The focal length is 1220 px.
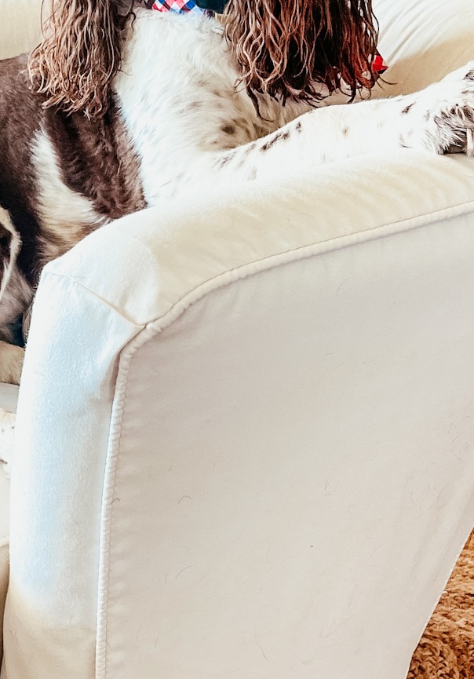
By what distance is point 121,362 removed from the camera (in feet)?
2.72

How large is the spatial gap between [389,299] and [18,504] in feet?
1.08

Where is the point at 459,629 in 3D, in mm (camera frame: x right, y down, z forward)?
(308, 405, 1768)

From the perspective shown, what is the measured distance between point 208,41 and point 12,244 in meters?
0.33

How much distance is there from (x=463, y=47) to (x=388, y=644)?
2.08 ft

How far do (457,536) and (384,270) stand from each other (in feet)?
1.34

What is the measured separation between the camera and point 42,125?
1.47 meters

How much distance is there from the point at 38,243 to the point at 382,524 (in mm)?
623

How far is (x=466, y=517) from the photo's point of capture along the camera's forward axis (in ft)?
3.97

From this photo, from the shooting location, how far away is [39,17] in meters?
1.72

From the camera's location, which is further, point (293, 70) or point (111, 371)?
point (293, 70)

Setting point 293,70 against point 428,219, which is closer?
point 428,219

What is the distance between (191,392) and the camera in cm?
85

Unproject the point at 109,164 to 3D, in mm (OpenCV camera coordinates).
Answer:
(-151, -208, 1438)

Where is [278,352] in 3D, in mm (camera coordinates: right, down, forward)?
(28, 9, 869)

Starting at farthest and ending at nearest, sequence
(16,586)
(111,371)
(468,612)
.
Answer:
(468,612) → (16,586) → (111,371)

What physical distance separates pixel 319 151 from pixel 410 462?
311 mm

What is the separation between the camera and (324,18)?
133 cm

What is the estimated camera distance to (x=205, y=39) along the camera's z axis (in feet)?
4.60

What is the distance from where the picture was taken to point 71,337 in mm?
855

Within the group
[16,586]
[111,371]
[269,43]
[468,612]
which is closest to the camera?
[111,371]

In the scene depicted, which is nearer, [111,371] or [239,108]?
[111,371]

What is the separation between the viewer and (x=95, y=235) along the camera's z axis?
0.87m
